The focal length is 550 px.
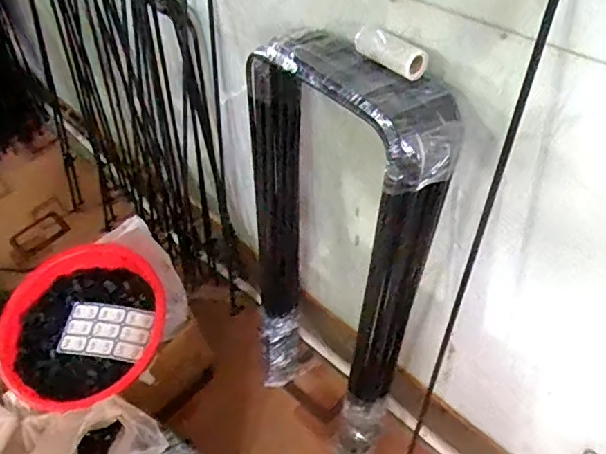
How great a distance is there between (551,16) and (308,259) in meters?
0.797

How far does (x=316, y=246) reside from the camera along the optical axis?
123.9cm

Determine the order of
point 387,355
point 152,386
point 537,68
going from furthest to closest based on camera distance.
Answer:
point 152,386, point 387,355, point 537,68

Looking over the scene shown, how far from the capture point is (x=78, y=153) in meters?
1.714

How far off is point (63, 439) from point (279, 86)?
0.783m

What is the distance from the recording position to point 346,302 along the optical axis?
52.68 inches

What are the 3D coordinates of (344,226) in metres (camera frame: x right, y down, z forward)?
(0.088, -0.001, 1.161)

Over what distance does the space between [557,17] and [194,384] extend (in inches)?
46.72

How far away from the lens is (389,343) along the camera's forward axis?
3.220 ft

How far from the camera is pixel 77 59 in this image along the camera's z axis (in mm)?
1404

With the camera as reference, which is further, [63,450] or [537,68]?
[63,450]

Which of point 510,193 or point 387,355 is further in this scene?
point 387,355

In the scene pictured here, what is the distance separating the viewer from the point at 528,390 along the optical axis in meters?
1.026

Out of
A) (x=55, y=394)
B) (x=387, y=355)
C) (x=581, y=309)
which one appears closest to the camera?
(x=581, y=309)

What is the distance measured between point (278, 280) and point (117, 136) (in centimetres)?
73.4

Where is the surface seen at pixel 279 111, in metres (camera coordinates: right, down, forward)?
(-0.041, -0.197, 0.939)

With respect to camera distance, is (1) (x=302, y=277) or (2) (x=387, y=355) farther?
(1) (x=302, y=277)

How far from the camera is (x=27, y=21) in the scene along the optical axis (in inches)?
55.63

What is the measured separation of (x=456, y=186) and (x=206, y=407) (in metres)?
0.928

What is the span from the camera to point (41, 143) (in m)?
2.013

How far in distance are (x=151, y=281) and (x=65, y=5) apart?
650 millimetres

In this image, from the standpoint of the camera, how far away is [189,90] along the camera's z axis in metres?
1.171

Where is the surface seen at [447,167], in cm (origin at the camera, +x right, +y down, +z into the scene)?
(18.7, -7.7, 71.2)
